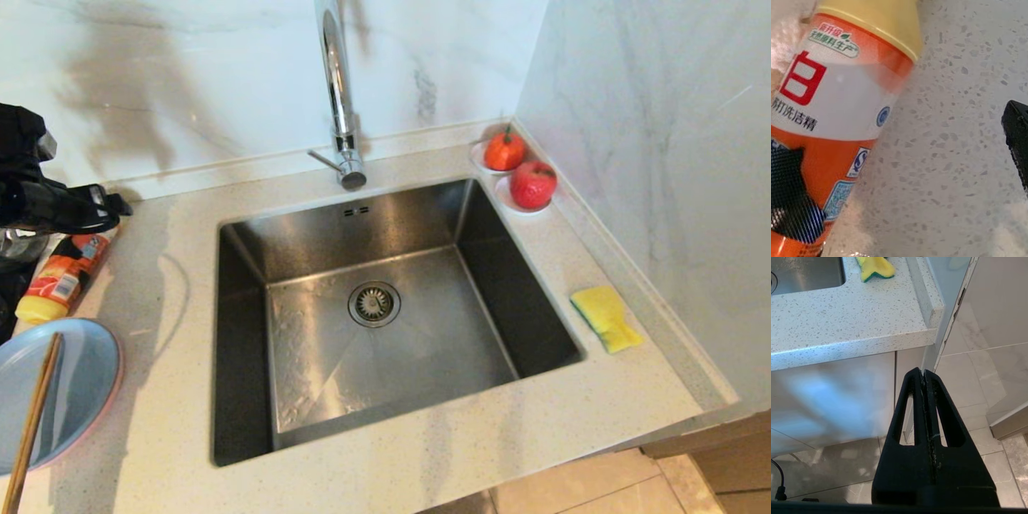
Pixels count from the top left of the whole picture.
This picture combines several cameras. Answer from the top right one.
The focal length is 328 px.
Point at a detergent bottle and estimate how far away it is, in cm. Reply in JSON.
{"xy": [835, 106], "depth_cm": 13.8}
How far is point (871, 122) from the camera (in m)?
0.147
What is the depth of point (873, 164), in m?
0.195
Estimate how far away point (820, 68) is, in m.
0.138
